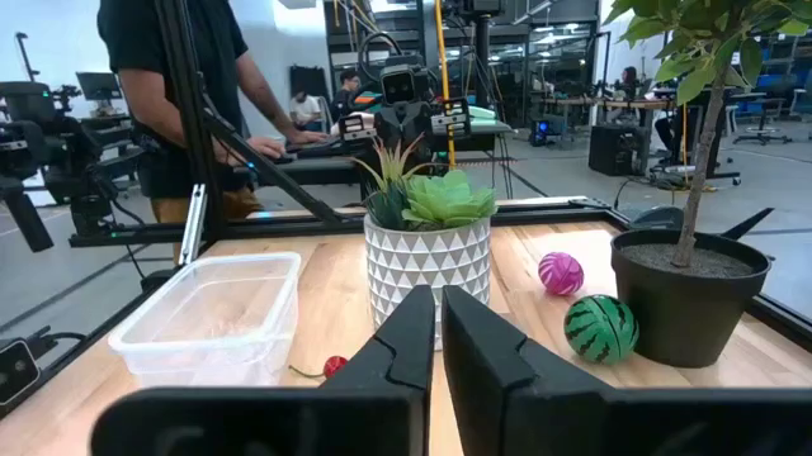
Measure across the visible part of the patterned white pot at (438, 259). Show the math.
Actual size ≈ 12.4 cm
Opposite edges: (368, 281), (489, 284)
Size in the image = √((489 − 368)² + (284 − 281)²) = 121 px
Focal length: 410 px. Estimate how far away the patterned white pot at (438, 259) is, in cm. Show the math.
Distance from the camera = focal length × actual size ÷ size in the image = 410 × 12.4 ÷ 121 = 42.0 cm
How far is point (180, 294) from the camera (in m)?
0.426
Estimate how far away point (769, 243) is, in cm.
250.7
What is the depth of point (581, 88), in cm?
464.8
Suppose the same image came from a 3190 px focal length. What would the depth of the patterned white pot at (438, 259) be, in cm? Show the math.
Distance from the camera = focal length × actual size ÷ size in the image = 3190 × 12.4 ÷ 121 = 326.9 cm
